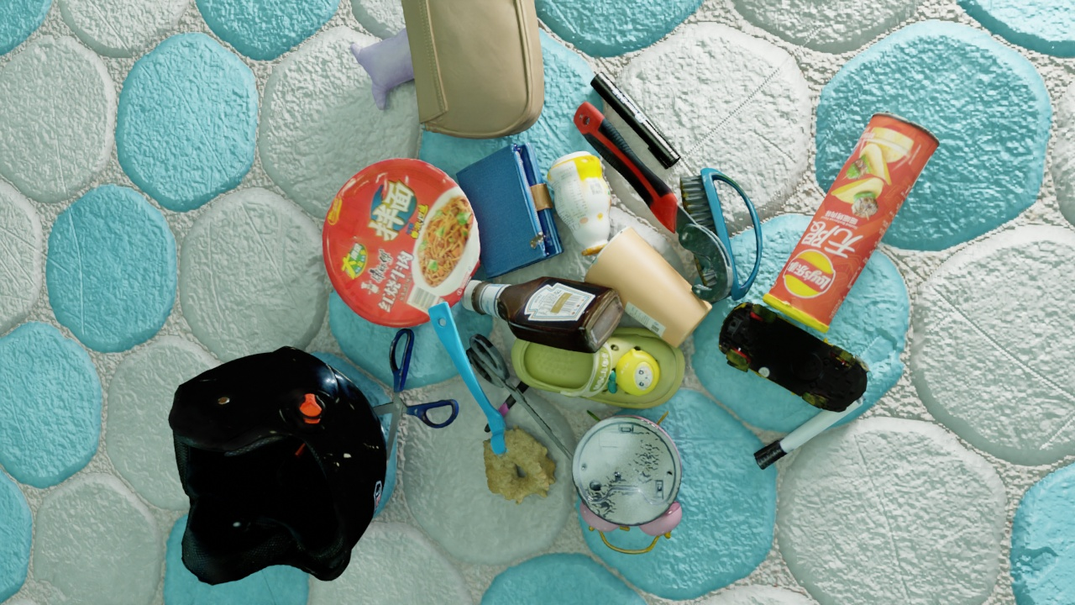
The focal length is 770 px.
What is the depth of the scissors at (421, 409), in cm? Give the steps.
Opposite edges: (397, 331), (452, 423)
Physical span across the view: about 12.6 cm
Span in the image = sqrt((452 - 397)^2 + (423 - 331)^2) = 107 px
Distance = focal length * physical span / span in the image = 770 * 12.6 / 107 = 90.7 cm
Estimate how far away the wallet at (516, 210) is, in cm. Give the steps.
Opposite edges: (496, 151), (524, 266)
Physical span across the view: about 13.5 cm
Span in the image = sqrt((524 - 496)^2 + (266 - 151)^2) = 118 px
Distance = focal length * physical span / span in the image = 770 * 13.5 / 118 = 88.1 cm
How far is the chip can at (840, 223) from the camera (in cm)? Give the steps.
Opposite edges: (911, 122), (793, 319)
Physical span across the view: about 22.9 cm
Span in the image = sqrt((911 - 793)^2 + (319 - 122)^2) = 230 px
Distance = focal length * physical span / span in the image = 770 * 22.9 / 230 = 76.7 cm
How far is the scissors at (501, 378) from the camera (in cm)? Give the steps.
Opposite edges: (469, 340), (570, 460)
Physical span across the view: about 17.5 cm
Span in the image = sqrt((570 - 469)^2 + (460 - 340)^2) = 157 px
Distance = focal length * physical span / span in the image = 770 * 17.5 / 157 = 85.8 cm
